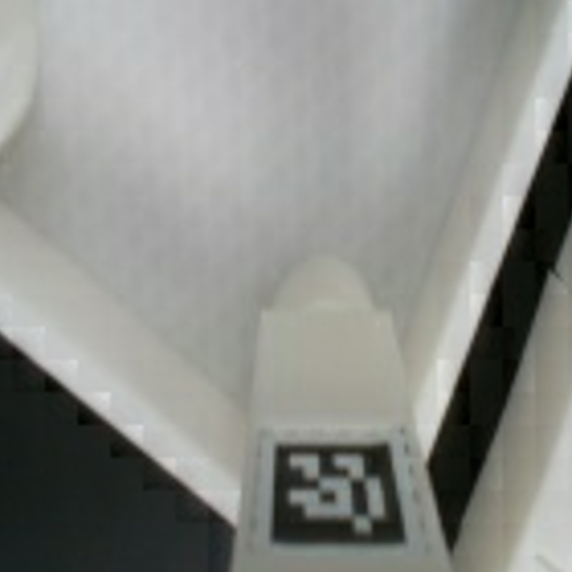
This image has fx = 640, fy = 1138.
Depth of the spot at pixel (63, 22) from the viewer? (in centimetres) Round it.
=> 17 centimetres from the camera.
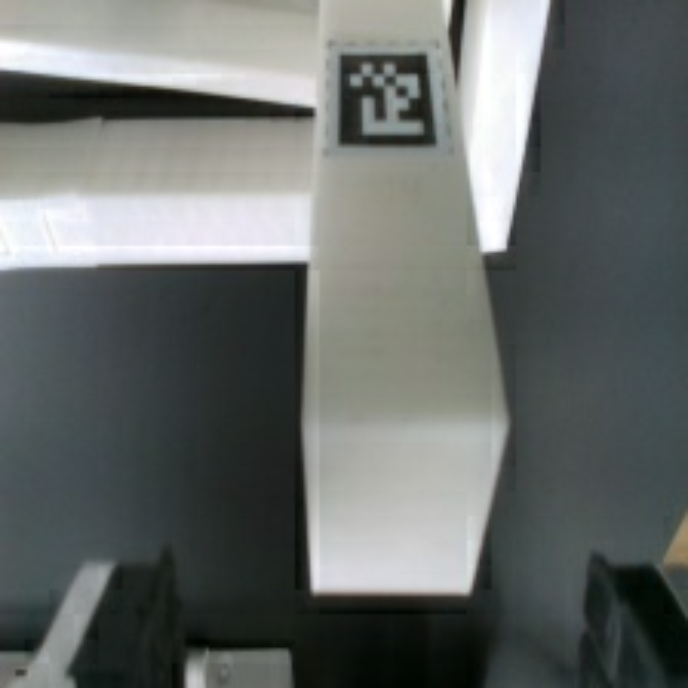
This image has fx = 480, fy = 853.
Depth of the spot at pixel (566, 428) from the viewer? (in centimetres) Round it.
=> 30 centimetres from the camera.
